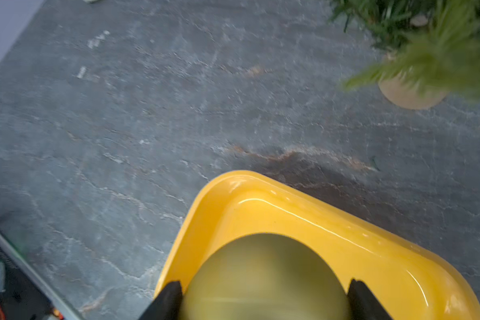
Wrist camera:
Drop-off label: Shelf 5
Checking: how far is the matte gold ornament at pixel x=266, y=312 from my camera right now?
71 millimetres
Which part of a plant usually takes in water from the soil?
The roots
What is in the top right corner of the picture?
A small artificial evergreen tree
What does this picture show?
A rounded, dull gold object sits between dark gripper fingers over a yellow tray on a grey marbled surface, with some artificial greenery nearby.
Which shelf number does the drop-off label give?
The label gives shelf number 5.
